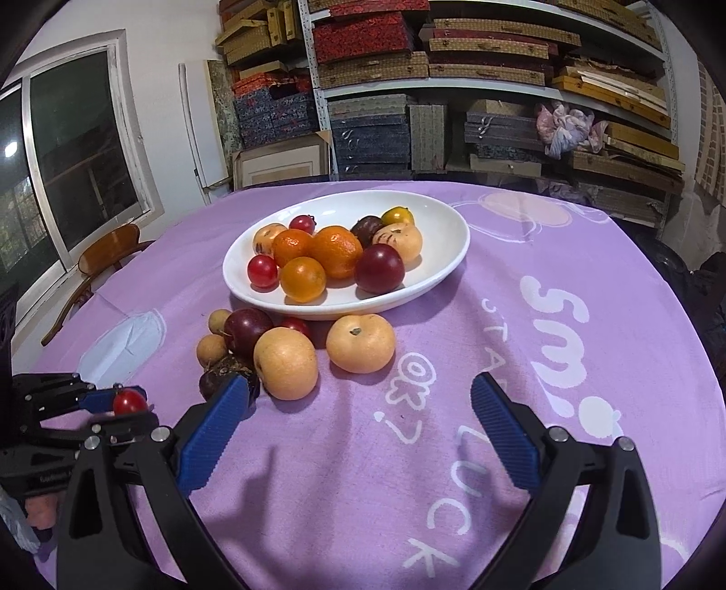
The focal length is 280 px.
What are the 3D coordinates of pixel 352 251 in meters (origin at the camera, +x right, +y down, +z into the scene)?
(-0.005, -0.040, 0.233)

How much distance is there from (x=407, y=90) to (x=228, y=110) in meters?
1.075

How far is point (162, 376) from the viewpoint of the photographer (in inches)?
7.69

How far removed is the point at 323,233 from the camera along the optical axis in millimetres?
238

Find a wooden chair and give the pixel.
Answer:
(105,254)

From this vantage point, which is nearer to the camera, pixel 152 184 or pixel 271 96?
pixel 152 184

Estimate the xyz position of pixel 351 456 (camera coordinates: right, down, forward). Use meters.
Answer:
(-0.004, 0.086, 0.135)

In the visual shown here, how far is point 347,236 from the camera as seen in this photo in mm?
236

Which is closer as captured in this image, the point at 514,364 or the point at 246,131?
the point at 514,364

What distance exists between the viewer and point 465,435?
0.134 m

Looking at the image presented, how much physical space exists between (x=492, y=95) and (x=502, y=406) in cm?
142.8

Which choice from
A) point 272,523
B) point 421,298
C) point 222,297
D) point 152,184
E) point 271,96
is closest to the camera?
point 272,523

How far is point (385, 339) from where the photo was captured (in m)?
0.169

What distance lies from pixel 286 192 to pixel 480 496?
63.9 cm

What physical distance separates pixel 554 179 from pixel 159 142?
1942 mm

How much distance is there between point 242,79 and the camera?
1.205 metres

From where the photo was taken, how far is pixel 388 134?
1178 mm

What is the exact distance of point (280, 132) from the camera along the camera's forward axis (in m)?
1.364
